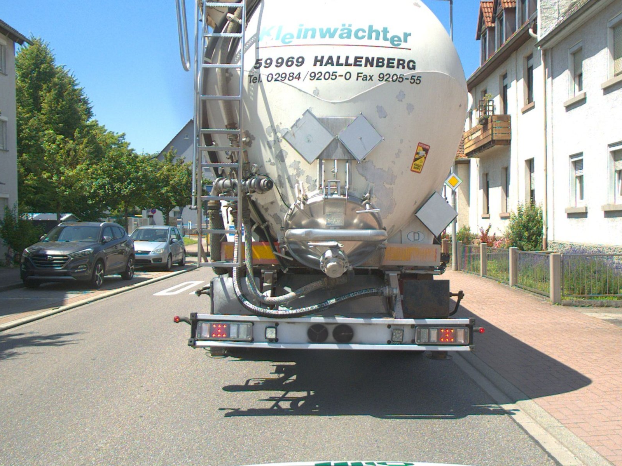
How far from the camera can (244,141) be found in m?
5.23

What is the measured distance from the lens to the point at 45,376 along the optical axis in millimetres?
6829

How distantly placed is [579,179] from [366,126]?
48.4 ft

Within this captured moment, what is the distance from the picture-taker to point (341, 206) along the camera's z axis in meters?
5.03

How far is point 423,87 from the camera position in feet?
17.3

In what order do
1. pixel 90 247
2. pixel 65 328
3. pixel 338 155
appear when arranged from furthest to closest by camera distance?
pixel 90 247 > pixel 65 328 > pixel 338 155

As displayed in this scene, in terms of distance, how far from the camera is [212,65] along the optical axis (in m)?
5.44

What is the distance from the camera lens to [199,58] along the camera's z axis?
5.31 meters

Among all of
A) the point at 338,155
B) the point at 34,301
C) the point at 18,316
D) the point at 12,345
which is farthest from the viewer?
the point at 34,301

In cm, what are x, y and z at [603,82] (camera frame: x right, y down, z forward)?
(747, -367, 1579)

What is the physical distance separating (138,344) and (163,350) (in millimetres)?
753

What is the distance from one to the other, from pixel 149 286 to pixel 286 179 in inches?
535

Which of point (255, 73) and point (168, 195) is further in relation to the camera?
point (168, 195)

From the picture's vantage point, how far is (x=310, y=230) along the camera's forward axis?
484 centimetres

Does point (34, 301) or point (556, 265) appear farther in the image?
point (34, 301)

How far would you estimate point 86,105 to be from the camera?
161 feet

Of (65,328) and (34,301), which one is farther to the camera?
(34,301)

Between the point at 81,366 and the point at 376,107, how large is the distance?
437cm

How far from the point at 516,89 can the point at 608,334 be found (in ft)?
51.7

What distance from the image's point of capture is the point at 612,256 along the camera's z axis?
42.2ft

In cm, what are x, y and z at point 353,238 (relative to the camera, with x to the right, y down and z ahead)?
(33, 4, 486)

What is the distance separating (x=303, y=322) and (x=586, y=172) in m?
14.1

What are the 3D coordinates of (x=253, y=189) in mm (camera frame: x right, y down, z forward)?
(-479, -348, 5263)
